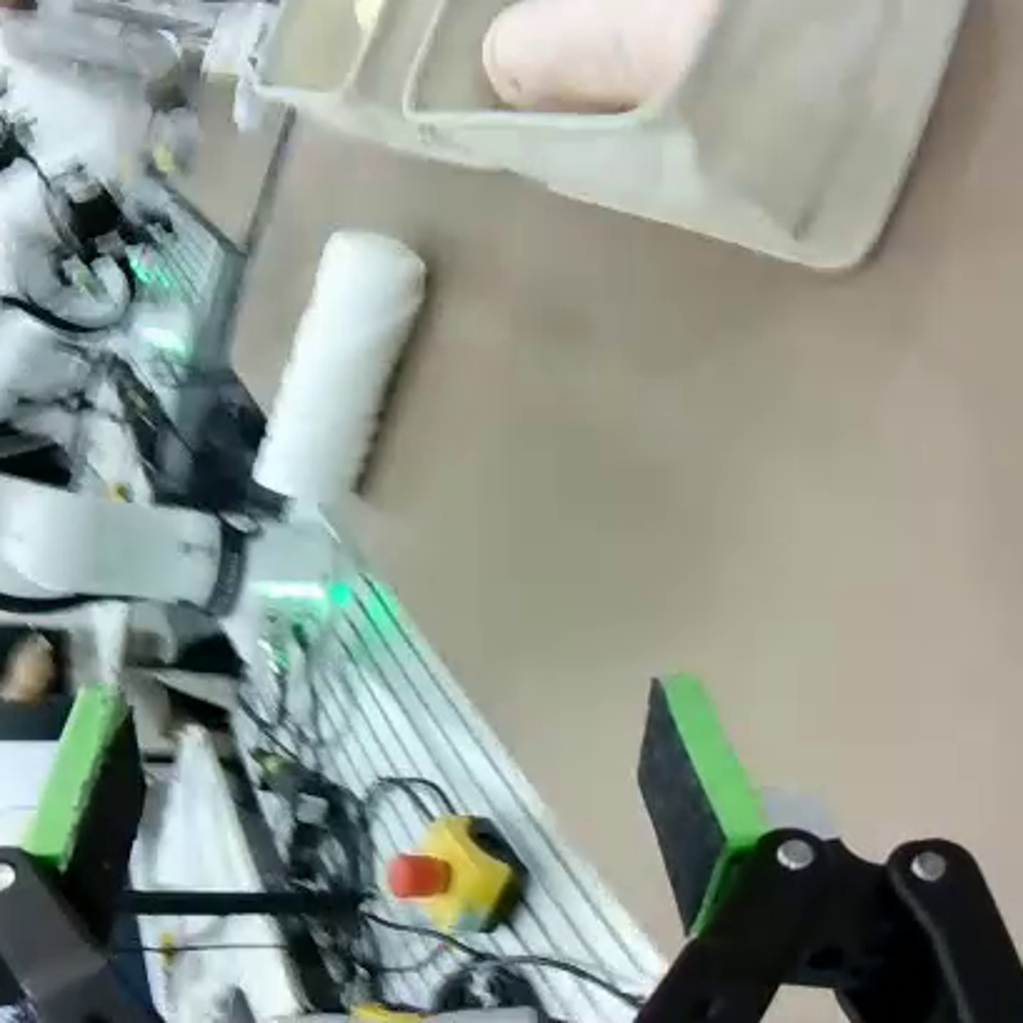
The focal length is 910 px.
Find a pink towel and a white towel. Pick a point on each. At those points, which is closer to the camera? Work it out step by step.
Pink towel: at (599, 38), depth ≈ 42.2 cm
White towel: at (341, 363), depth ≈ 68.5 cm
Depths: 42.2 < 68.5
Closer to the camera: pink towel
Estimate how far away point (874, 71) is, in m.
0.328
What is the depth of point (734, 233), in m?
0.412
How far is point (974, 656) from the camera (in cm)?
28.5
